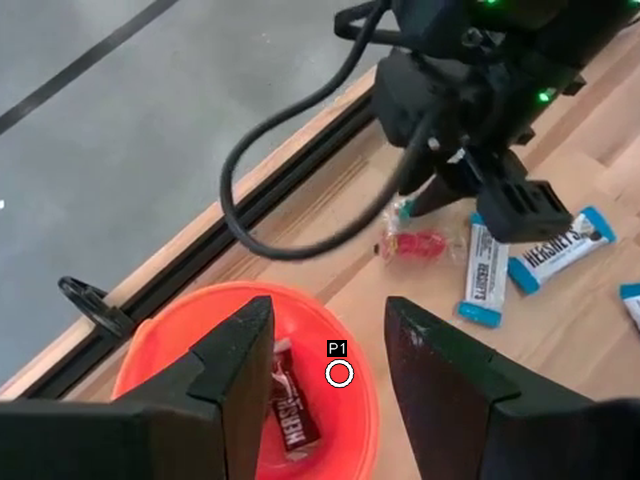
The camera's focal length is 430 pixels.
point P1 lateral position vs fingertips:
Right: 15 mm
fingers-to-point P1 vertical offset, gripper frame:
Down: 99 mm
